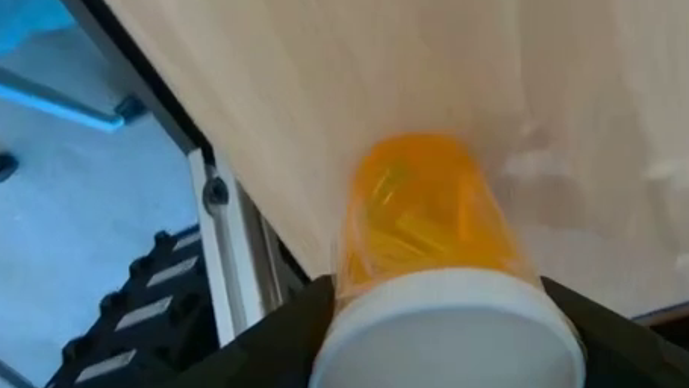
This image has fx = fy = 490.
Is distance camera to the point at (332, 288) smaller than 1.6 inches?
a: No
b: Yes
Answer: a: No
Has the point at (59, 205) got more than 20 inches of space between it and the camera?
a: Yes
b: No
Answer: a: Yes
Can you tell how far the orange bottle at pixel (418, 226) is from the camera?
a: 6.5 inches
b: 12.0 inches
c: 3.5 inches
Answer: c: 3.5 inches
Going by depth from the camera, is the point at (545, 15) the nearer one relative to the point at (215, 94)?
a: Yes
b: No
Answer: a: Yes
